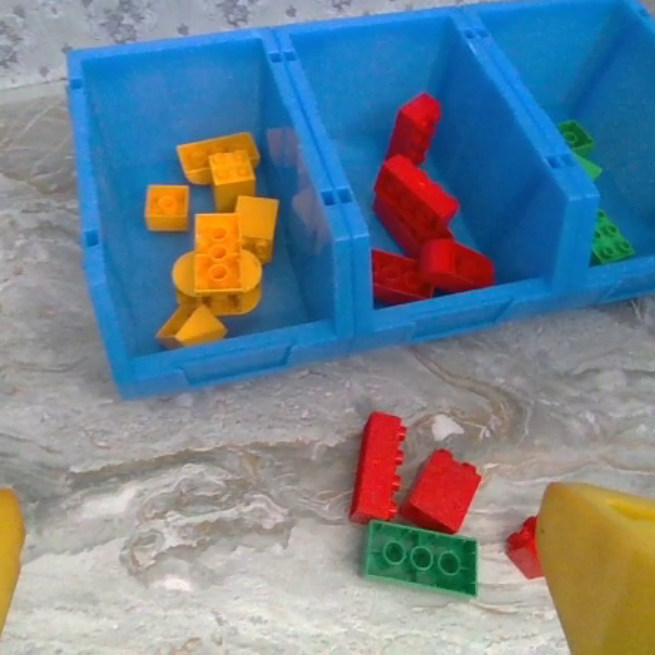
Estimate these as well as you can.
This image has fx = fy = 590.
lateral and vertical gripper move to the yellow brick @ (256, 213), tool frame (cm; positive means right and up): (-1.5, -6.0)
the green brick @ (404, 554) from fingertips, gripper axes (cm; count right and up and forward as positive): (+7.6, -20.7, +17.2)
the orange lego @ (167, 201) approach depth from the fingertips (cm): 38.2
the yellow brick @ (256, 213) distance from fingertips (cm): 36.3
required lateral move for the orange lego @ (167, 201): left
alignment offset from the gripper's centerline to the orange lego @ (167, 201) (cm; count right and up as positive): (-8.7, -5.8)
